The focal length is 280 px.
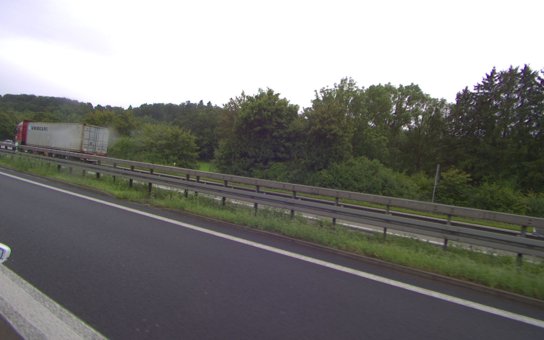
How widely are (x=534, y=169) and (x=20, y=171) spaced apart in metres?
48.8

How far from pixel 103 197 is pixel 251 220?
19.5ft

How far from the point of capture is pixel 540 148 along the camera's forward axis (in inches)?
1381

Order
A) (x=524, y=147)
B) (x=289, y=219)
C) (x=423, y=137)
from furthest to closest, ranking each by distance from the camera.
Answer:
1. (x=423, y=137)
2. (x=524, y=147)
3. (x=289, y=219)

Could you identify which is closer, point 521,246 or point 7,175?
point 521,246

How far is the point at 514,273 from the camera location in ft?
17.6

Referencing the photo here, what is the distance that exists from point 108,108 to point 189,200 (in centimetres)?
5127

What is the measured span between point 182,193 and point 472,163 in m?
43.4

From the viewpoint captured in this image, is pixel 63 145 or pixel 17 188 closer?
pixel 17 188

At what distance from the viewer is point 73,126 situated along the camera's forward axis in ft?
87.8

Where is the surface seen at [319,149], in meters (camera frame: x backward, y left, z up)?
(-25.71, -4.24, 2.48)

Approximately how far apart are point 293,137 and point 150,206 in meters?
19.8

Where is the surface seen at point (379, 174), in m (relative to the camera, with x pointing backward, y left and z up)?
(-24.80, -9.40, 0.29)

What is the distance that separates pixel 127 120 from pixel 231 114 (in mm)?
24913

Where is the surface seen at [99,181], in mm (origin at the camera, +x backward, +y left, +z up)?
(-13184, 8217, -170)

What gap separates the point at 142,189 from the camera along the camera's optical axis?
12067 mm

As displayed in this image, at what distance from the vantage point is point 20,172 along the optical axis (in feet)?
50.0

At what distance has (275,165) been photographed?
27.8m

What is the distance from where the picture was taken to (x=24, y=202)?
7372 mm

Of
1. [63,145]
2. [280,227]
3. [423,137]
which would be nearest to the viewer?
[280,227]

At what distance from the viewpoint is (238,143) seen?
1203 inches

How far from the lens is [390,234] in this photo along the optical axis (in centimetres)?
830

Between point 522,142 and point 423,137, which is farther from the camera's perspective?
point 423,137
